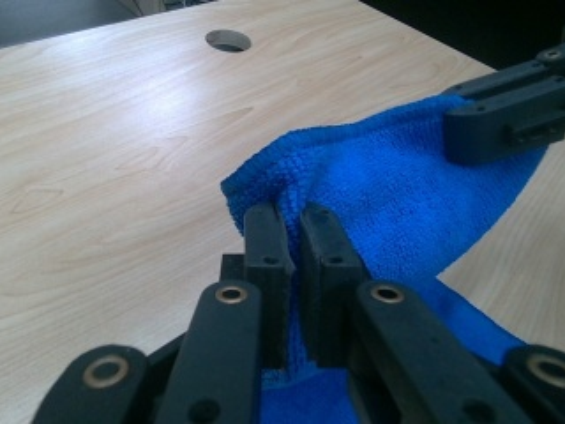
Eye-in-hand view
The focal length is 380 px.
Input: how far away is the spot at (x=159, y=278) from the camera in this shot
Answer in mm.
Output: 212 mm
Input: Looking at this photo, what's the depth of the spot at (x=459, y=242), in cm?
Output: 13.6 cm
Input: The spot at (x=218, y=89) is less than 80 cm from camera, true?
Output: Yes
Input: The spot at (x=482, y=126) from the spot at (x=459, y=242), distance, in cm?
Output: 4.2 cm
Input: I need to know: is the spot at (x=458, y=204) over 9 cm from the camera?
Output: Yes
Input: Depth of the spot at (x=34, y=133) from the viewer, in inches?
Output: 10.3 in
